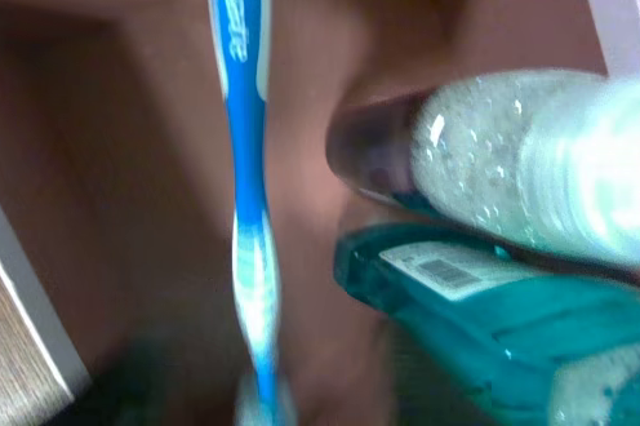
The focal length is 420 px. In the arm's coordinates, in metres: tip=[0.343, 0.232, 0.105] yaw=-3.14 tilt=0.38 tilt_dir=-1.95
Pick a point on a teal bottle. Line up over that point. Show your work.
Teal bottle: at (552, 344)
Spot straight below the gripper: (228, 246)
Offset right in the picture ≈ 0.061 m
Offset up in the picture ≈ 0.003 m
Picture right, in the arm's axes = (cos(yaw), sin(yaw)) = (cos(-3.14), sin(-3.14)) = (-1.000, -0.002)
Picture up, in the arm's axes = (-sin(yaw), cos(yaw)) = (0.002, -1.000)
Move = offset right * picture right + offset up * picture up = 0.061 * (-1.000, -0.002) + 0.003 * (0.002, -1.000) = (-0.061, -0.003) m
Target = tip + move = (0.343, 0.232) + (-0.061, -0.003) = (0.282, 0.229) m
Length of the move = sqrt((-0.061)^2 + (-0.003)^2) = 0.061 m
Lined up before moving (within 0.02 m)? 0.061 >= 0.02, so no
